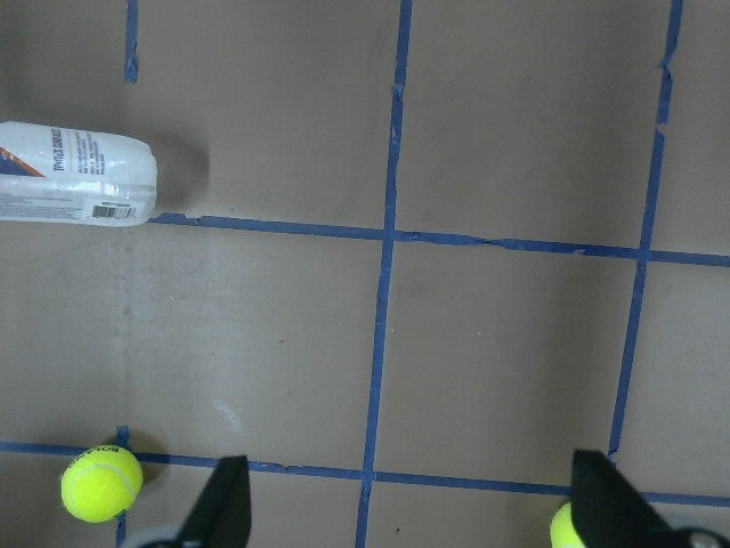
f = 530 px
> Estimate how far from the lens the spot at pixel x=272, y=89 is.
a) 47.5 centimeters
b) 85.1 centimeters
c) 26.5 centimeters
a
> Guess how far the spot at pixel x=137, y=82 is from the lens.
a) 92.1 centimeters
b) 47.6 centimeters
b
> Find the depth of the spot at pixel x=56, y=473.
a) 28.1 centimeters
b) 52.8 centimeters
b
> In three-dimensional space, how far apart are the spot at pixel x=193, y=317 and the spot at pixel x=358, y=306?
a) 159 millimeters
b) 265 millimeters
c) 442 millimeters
a
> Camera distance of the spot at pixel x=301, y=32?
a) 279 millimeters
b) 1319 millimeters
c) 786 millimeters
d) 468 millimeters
d
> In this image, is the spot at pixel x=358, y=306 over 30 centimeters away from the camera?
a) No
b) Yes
b
